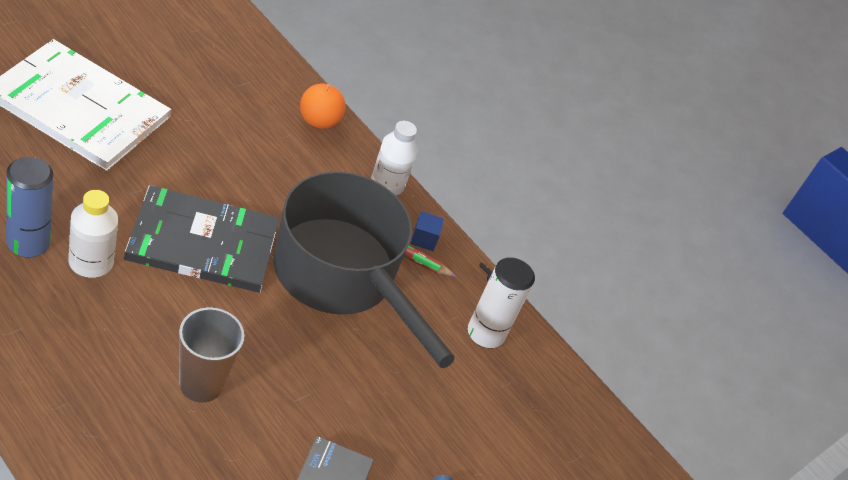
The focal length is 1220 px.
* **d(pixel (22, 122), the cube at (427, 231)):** 1.9 ft
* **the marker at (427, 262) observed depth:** 5.5 ft
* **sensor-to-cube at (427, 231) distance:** 5.5 ft
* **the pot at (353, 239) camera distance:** 5.5 ft
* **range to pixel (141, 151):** 5.5 ft
